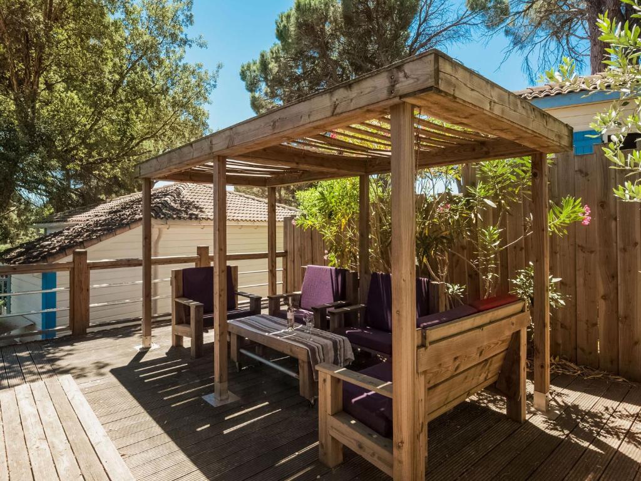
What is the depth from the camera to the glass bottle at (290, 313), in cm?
359.6
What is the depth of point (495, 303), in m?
2.539
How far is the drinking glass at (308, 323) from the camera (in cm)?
343.8
